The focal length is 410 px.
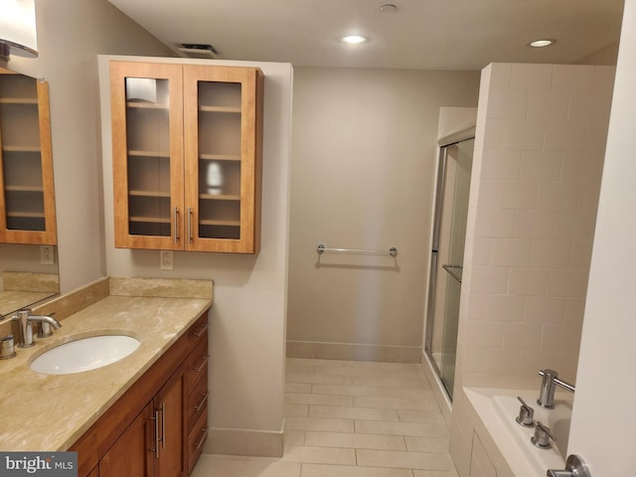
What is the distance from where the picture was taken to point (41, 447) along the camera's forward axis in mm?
1014

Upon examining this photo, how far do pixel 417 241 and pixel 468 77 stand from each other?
55.7 inches

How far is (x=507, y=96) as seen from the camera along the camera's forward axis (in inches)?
81.3

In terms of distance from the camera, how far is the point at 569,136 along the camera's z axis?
6.79ft

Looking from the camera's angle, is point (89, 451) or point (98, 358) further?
point (98, 358)

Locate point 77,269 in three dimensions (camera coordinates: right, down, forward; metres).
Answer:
(-1.22, 0.16, 2.07)

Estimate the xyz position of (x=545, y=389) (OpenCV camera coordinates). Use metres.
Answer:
(1.14, 0.75, 2.04)

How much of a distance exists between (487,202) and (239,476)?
2.00 metres

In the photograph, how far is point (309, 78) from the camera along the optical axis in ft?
11.1

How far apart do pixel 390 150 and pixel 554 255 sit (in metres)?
1.66

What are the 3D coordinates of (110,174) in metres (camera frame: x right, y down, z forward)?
(-1.13, -0.35, 2.22)

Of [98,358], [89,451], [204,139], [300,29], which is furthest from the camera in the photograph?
[300,29]

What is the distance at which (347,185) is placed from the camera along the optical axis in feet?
11.5

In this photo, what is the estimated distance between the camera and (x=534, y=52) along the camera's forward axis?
2797 mm

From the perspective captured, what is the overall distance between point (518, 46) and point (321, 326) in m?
2.63

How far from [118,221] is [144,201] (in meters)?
0.16

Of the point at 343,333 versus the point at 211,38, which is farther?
the point at 343,333

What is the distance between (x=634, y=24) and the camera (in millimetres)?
762

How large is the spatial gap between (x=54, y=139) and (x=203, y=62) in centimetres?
78

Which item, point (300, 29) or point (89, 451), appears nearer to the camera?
point (89, 451)

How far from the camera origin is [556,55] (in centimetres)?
286

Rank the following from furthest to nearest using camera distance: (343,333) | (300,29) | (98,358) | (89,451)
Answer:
(343,333) > (300,29) > (98,358) > (89,451)

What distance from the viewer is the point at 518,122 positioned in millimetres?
2078
